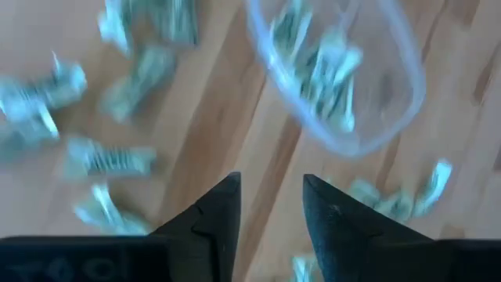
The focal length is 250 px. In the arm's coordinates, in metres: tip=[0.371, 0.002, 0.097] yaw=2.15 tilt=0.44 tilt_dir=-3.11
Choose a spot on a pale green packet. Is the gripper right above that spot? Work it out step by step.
Pale green packet: at (96, 211)
Spot straight below the gripper: (237, 170)
Gap right in the image ~ -0.101 m
Gap up in the image ~ -0.026 m
Image right, in the arm's axes = (cos(yaw), sin(yaw)) = (cos(2.15), sin(2.15)) = (-0.547, 0.837)
Image up, in the arm's axes = (-sin(yaw), cos(yaw)) = (-0.837, -0.547)
Move = gap right * image right + gap up * image up = -0.101 * (-0.547, 0.837) + (-0.026) * (-0.837, -0.547) = (0.077, -0.070) m
New position = tip + move = (0.371, 0.002) + (0.077, -0.070) = (0.448, -0.068) m
Distance to move = sqrt(0.077**2 + (-0.070)**2) = 0.104 m
Lined up (within 0.02 m)? 0.104 >= 0.02, so no
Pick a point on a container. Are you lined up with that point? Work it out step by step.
Container: at (390, 84)
Spot straight below the gripper: (237, 170)
Gap right in the image ~ 0.145 m
Gap up in the image ~ 0.075 m
Image right, in the arm's axes = (cos(yaw), sin(yaw)) = (cos(2.15), sin(2.15)) = (-0.547, 0.837)
Image up, in the arm's axes = (-sin(yaw), cos(yaw)) = (-0.837, -0.547)
Move = gap right * image right + gap up * image up = 0.145 * (-0.547, 0.837) + 0.075 * (-0.837, -0.547) = (-0.142, 0.080) m
New position = tip + move = (0.371, 0.002) + (-0.142, 0.080) = (0.229, 0.082) m
Distance to move = sqrt((-0.142)**2 + 0.080**2) = 0.163 m
Lined up (within 0.02 m)? 0.163 >= 0.02, so no
